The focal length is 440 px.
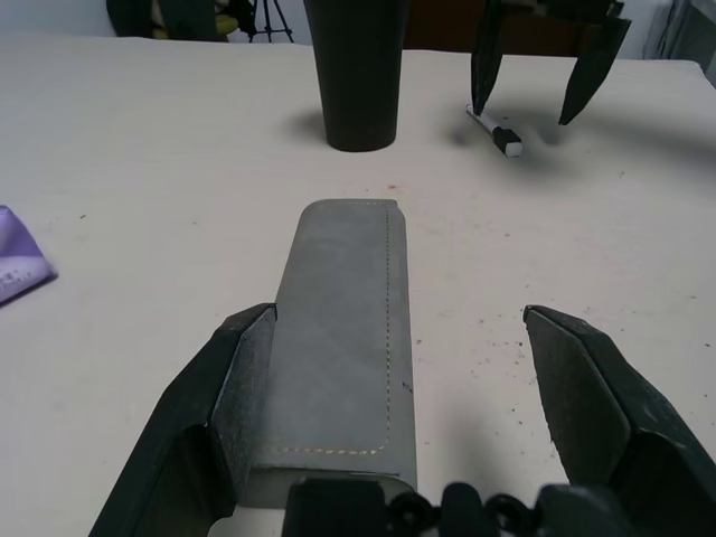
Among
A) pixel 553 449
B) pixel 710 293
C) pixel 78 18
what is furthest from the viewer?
pixel 78 18

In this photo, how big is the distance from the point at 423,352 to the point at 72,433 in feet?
0.462

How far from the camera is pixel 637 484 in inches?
2.92

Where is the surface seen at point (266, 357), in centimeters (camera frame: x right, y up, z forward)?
(-2.4, -2.2, 11.2)

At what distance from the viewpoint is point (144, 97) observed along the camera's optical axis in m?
0.499

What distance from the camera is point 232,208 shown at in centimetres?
29.2

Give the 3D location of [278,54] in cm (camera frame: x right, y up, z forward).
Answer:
(-12.3, 32.9, 65.1)

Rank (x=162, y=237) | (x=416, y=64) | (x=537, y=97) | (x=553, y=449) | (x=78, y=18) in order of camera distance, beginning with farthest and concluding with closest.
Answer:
(x=78, y=18), (x=416, y=64), (x=537, y=97), (x=162, y=237), (x=553, y=449)

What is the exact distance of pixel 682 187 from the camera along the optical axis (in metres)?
0.290

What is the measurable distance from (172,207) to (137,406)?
0.164 m

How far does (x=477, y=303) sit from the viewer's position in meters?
0.211

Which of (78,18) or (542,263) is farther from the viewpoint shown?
(78,18)

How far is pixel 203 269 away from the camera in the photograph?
0.241 metres

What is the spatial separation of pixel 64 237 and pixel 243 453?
0.251 meters

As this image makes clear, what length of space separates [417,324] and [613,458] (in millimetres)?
127

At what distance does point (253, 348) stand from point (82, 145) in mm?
389

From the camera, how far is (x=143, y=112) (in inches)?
17.99

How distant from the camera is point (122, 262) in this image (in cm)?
24.9

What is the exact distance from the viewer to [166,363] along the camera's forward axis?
0.620 feet

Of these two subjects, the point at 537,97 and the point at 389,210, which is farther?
the point at 537,97

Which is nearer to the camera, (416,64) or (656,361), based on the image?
(656,361)

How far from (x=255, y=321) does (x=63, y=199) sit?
285 mm

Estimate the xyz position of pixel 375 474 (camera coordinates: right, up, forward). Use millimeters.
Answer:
(4, -58, 125)
